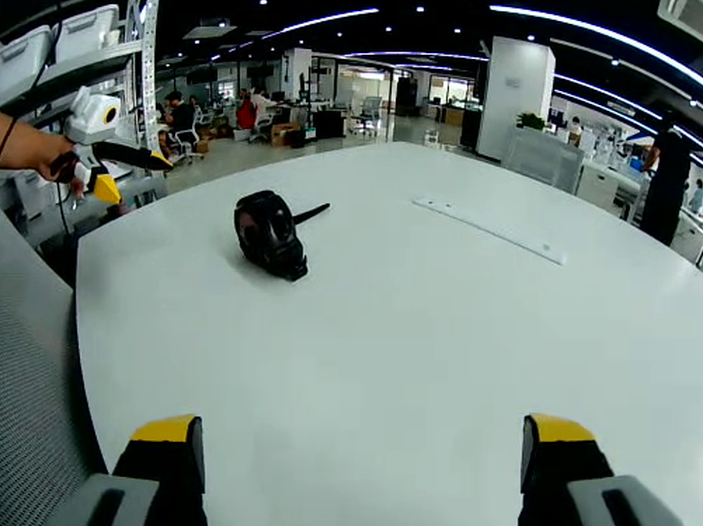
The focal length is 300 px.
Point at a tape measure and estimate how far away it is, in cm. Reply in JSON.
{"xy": [271, 234], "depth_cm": 30.4}
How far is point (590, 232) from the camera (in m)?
0.55
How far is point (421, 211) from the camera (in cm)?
51.6
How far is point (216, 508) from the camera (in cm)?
13.1
